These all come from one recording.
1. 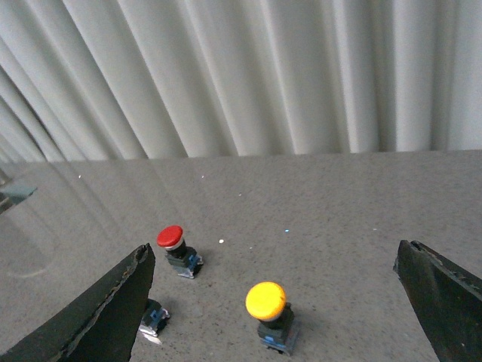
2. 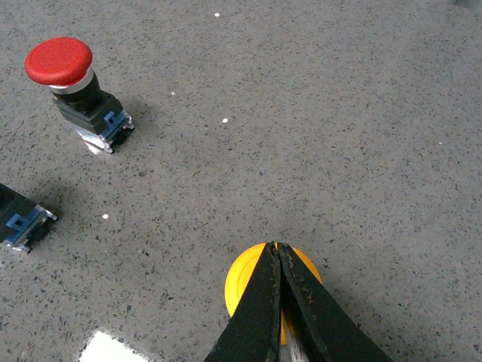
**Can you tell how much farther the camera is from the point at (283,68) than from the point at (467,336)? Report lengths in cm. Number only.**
10.2

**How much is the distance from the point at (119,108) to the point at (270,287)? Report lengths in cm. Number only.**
18.9

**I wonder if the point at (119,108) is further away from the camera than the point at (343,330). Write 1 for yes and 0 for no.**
1

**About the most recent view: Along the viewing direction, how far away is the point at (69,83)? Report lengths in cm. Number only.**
17.8

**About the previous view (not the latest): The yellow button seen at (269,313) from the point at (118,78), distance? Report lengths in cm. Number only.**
63.9

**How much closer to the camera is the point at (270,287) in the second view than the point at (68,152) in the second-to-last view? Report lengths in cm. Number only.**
95.1

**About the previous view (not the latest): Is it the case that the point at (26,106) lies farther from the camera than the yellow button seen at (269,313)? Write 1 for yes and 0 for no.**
1

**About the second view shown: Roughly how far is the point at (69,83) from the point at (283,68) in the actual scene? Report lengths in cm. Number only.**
17.6

